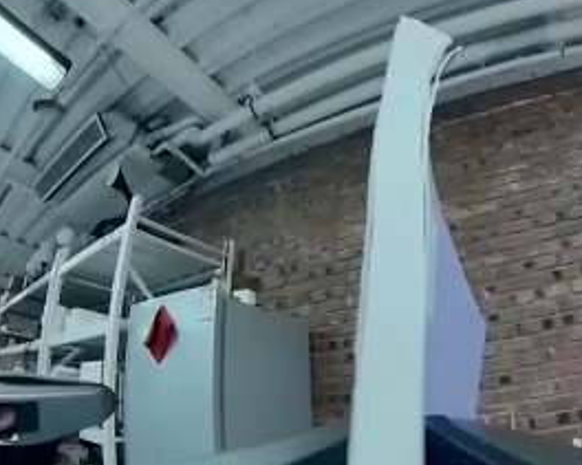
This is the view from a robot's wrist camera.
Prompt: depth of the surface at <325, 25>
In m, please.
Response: 1.62m.

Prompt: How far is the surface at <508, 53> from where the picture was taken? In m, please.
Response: 1.20m.

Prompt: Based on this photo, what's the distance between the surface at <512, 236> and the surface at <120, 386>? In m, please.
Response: 1.77m.

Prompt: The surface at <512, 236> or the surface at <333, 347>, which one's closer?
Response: The surface at <512, 236>.

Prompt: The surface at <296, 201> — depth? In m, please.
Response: 1.88m.

